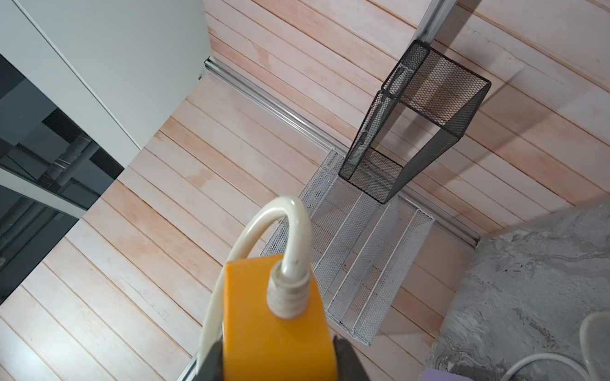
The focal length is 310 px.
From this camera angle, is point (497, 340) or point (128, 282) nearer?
point (497, 340)

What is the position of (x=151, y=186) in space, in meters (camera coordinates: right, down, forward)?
(-0.457, -0.011, 0.878)

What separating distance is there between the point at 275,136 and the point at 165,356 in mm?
640

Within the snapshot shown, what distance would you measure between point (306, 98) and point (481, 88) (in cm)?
47.8

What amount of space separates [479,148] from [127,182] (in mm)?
914

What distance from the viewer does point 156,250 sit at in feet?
2.701

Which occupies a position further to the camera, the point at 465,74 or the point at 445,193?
the point at 445,193

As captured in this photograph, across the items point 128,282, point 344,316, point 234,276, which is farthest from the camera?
point 128,282

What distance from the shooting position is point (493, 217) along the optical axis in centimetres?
79.1

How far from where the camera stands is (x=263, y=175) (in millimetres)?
924

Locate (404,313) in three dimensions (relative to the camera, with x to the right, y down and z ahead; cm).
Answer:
(25.5, 29.8, 82.4)

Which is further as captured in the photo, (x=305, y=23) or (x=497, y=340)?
(x=305, y=23)

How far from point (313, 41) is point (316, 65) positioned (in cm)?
6.4

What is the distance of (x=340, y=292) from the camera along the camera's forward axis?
73.9 centimetres

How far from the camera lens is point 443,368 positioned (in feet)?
2.161

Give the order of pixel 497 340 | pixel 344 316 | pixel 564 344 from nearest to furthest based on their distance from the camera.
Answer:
1. pixel 564 344
2. pixel 497 340
3. pixel 344 316

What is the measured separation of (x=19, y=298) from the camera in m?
0.750

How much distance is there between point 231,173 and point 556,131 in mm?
745

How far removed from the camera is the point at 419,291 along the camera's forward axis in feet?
2.772

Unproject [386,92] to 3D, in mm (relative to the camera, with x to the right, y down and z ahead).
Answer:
(119, -136, 462)

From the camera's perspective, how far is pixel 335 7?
60.3cm

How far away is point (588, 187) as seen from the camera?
0.577m

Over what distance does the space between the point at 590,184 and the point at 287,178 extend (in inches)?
25.92
